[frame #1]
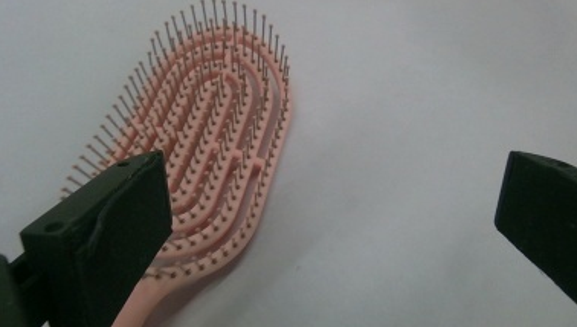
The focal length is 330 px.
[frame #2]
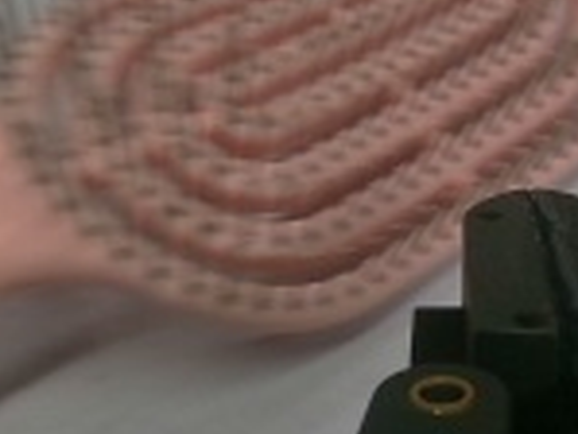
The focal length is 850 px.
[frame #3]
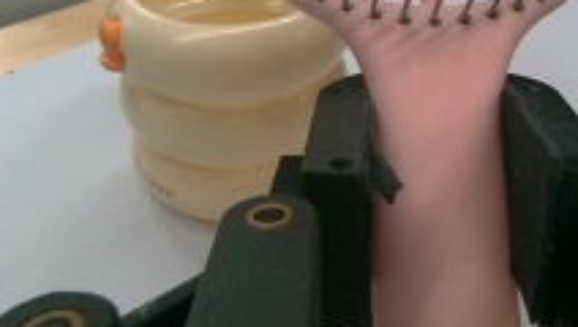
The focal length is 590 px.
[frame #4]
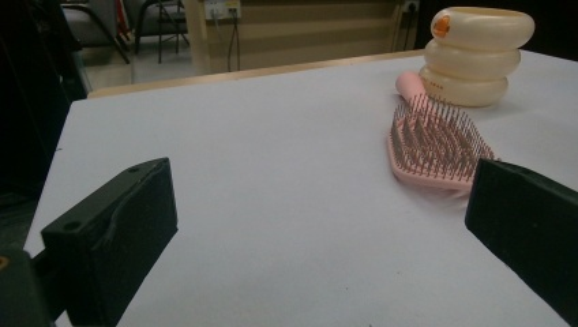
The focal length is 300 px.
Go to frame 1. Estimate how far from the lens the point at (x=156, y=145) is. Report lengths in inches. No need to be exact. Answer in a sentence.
Looking through the camera, the point at (x=156, y=145) is about 6 inches away.
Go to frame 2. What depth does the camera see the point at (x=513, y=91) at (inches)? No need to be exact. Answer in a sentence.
The depth of the point at (x=513, y=91) is 6 inches.
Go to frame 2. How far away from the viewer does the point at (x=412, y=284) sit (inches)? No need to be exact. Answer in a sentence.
From the lens, the point at (x=412, y=284) is about 6 inches away.
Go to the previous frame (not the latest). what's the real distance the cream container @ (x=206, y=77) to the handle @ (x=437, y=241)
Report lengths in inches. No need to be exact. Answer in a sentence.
The real-world distance between the cream container @ (x=206, y=77) and the handle @ (x=437, y=241) is approximately 6 inches.
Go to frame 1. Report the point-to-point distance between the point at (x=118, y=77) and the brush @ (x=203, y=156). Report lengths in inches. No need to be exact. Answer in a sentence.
The point at (x=118, y=77) and the brush @ (x=203, y=156) are 3 inches apart.
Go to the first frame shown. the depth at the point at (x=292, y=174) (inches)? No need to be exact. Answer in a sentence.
The point at (x=292, y=174) sits 6 inches from the camera.
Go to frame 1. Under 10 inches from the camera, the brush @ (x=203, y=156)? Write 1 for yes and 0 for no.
1
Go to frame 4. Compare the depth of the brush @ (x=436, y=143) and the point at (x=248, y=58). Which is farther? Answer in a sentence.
Of the brush @ (x=436, y=143) and the point at (x=248, y=58), the camera is farther from the point at (x=248, y=58).
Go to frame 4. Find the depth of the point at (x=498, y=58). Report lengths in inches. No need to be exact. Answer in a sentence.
Relative to the camera, the point at (x=498, y=58) sits at a depth of 12 inches.
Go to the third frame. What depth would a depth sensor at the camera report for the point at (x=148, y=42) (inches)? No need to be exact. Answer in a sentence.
In camera coordinates, the point at (x=148, y=42) has a depth of 9 inches.
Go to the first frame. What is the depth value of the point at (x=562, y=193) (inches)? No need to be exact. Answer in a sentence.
Along the camera's viewing axis, the point at (x=562, y=193) is 3 inches out.
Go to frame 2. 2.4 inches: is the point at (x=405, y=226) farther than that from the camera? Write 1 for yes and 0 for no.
1
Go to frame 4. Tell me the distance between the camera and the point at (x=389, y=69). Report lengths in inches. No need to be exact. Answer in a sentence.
The estimated depth of the point at (x=389, y=69) from the camera is 19 inches.
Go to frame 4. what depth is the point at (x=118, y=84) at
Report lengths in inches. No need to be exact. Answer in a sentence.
The camera's distance to the point at (x=118, y=84) comes out to 92 inches.
